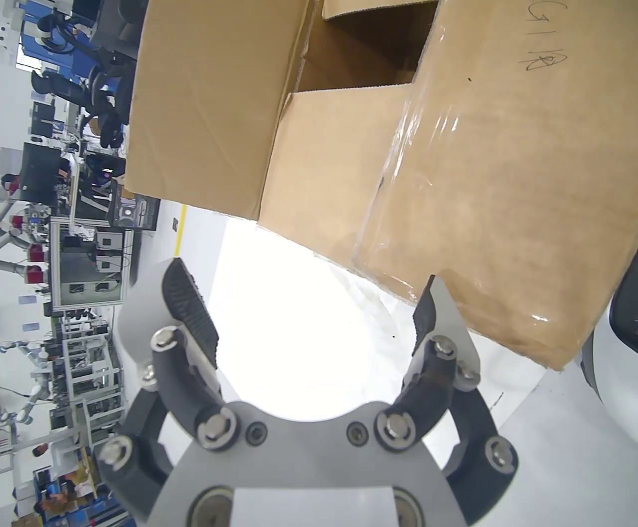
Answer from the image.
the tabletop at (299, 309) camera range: 42.3 centimeters
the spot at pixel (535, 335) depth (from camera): 10.2 centimeters
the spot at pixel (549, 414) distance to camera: 21.5 centimeters
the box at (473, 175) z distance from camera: 11.6 centimeters
